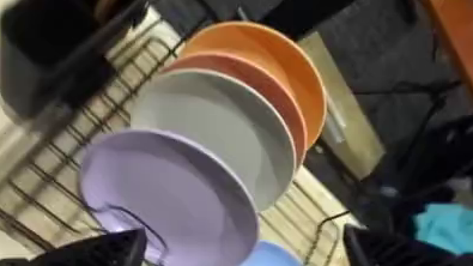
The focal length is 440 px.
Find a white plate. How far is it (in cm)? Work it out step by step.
Position in the image: (196, 103)
Edge pixels: (152, 82), (293, 173)
Size in pixels = √((293 − 152)² + (173 − 82)²) = 168 px
Real size ≈ 16.1 cm
Distance from the camera = focal length × real size / size in pixels = 440 × 16.1 / 168 = 42.2 cm
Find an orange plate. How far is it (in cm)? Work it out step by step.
Position in the image: (248, 40)
Edge pixels: (208, 27), (324, 112)
Size in pixels = √((324 − 208)² + (112 − 27)²) = 144 px
Real size ≈ 14.8 cm
Distance from the camera = focal length × real size / size in pixels = 440 × 14.8 / 144 = 45.2 cm
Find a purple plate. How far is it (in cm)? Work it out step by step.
Position in the image: (157, 183)
Edge pixels: (93, 143), (247, 256)
Size in pixels = √((247 − 93)² + (256 − 143)²) = 191 px
Real size ≈ 16.1 cm
Distance from the camera = focal length × real size / size in pixels = 440 × 16.1 / 191 = 37.1 cm
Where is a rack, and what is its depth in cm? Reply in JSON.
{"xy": [26, 164], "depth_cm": 42.4}
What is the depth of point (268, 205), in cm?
47.2
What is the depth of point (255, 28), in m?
0.42
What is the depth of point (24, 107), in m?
0.38
